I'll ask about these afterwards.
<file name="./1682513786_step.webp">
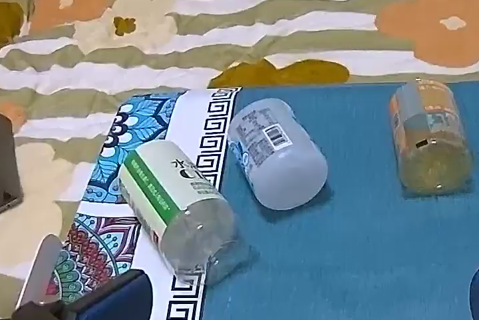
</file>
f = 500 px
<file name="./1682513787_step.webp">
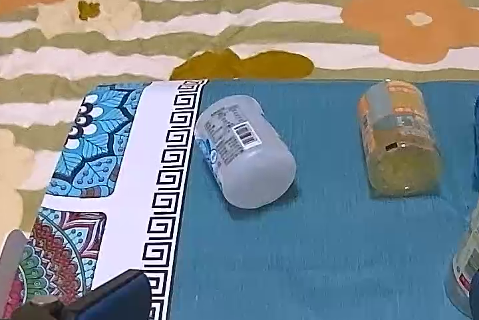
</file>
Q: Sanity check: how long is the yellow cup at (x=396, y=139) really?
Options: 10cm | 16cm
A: 10cm
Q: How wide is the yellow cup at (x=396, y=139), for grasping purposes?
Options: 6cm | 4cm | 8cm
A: 6cm
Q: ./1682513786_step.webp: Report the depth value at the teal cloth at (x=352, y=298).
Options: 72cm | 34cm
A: 34cm
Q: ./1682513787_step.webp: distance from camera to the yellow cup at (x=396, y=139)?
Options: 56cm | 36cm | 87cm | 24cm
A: 36cm
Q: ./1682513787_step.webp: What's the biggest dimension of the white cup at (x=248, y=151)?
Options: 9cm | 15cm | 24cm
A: 9cm
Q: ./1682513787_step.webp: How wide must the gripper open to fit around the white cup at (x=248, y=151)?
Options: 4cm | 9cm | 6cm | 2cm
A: 6cm
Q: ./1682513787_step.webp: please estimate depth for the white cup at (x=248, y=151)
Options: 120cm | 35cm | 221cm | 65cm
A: 35cm
